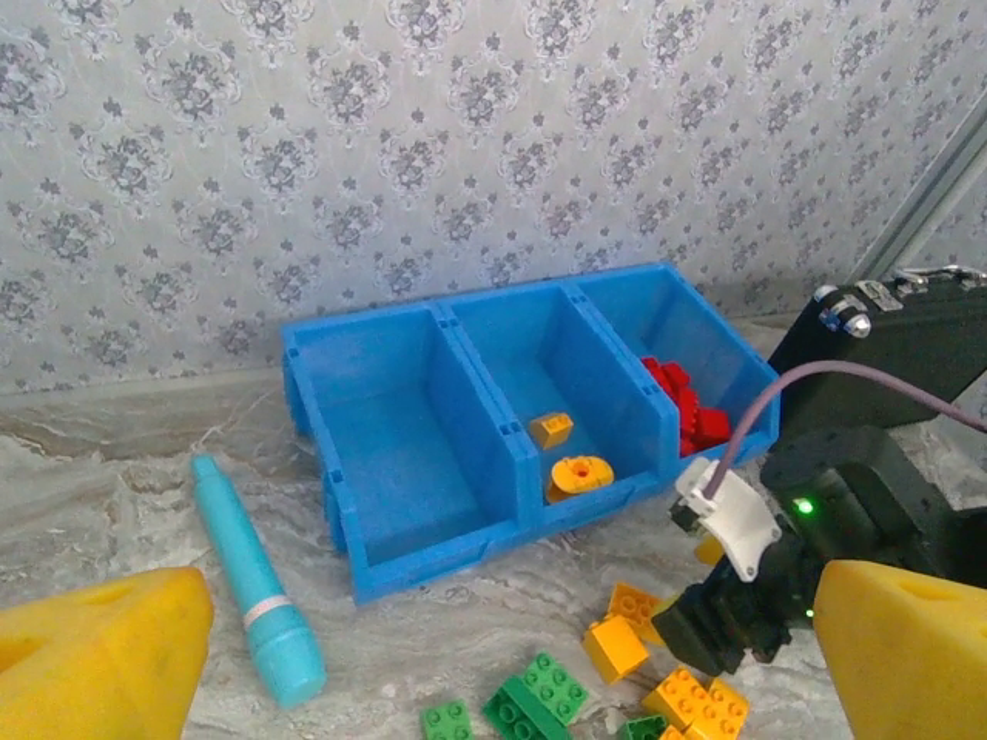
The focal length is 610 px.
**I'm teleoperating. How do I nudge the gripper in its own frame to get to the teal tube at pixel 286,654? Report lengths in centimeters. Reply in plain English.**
The fingertips will meet the teal tube at pixel 286,654 after a gripper-frame move of 15.5 cm to the left, 29.0 cm down and 22.4 cm forward.

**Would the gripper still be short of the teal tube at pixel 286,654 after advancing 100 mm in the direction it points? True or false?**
true

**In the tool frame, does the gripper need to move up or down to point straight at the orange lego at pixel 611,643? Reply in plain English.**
In the end effector's frame, pointing straight at the orange lego at pixel 611,643 requires the gripper to move down.

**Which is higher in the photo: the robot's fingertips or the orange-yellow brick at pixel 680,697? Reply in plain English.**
The robot's fingertips are higher in the photo.

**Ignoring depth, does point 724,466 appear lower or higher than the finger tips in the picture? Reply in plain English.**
In the picture, point 724,466 appears higher than the finger tips.

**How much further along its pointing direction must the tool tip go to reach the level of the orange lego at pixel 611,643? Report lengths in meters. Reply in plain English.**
Ignoring sideways offset, the orange lego at pixel 611,643 is ahead of the fingertips along the gripper's axis by 0.274 m.

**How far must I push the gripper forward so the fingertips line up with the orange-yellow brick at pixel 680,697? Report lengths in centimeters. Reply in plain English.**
Counting only the direction the gripper points, the orange-yellow brick at pixel 680,697 is ahead of the jaw tips by 23.6 cm.

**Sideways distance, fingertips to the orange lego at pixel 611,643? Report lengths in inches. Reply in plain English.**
The lateral shift required before the jaws line up with the orange lego at pixel 611,643 is 3.3 in to the right.

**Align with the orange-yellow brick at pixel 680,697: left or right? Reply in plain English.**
Compared with the jaws, the orange-yellow brick at pixel 680,697 is off to the right.

